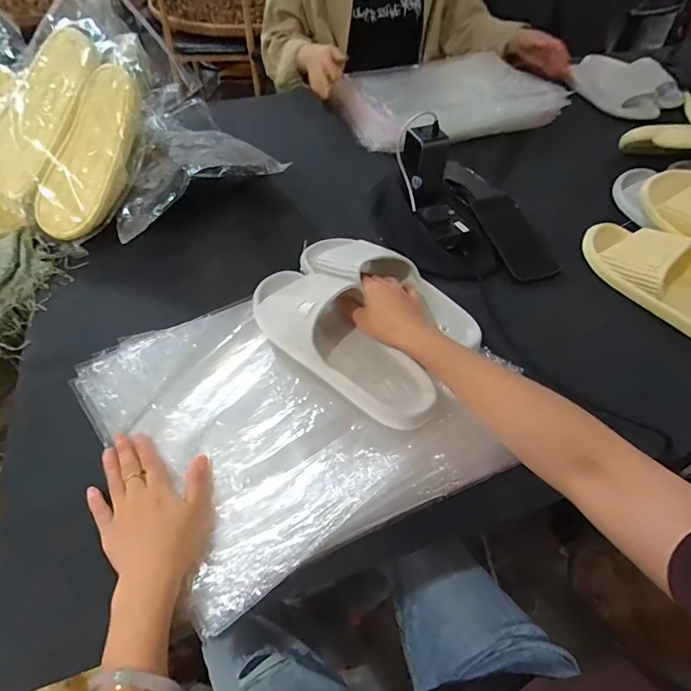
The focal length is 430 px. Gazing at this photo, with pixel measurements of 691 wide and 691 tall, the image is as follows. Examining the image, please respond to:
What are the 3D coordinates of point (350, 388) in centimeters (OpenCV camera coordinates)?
(0.5, 4.6, 45.3)

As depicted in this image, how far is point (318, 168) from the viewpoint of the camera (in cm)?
75.8

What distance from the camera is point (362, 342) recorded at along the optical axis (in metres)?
0.498

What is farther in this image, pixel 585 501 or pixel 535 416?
pixel 535 416

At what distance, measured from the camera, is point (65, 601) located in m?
0.462

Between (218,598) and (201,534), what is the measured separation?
5.7 cm

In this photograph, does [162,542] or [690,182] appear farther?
[690,182]

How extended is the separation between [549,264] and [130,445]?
1.967ft

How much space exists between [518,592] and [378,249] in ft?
3.211

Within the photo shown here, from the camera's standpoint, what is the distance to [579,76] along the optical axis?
3.765 ft

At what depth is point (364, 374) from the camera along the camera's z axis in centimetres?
47.2

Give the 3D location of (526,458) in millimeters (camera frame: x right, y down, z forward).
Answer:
(167, 104, 397)

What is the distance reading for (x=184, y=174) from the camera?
618 mm

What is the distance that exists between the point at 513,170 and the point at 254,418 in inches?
32.57

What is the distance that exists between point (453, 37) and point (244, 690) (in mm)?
1457

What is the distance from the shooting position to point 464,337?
538mm

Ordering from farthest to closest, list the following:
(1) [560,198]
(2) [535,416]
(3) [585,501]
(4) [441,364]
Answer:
(1) [560,198]
(4) [441,364]
(2) [535,416]
(3) [585,501]

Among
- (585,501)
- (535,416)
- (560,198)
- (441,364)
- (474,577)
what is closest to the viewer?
(585,501)

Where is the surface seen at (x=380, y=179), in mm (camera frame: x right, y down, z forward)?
(61, -292, 756)

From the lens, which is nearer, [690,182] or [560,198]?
[690,182]

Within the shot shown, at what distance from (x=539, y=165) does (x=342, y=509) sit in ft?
2.855

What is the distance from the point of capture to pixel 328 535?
383 mm

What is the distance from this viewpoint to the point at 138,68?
0.644 meters
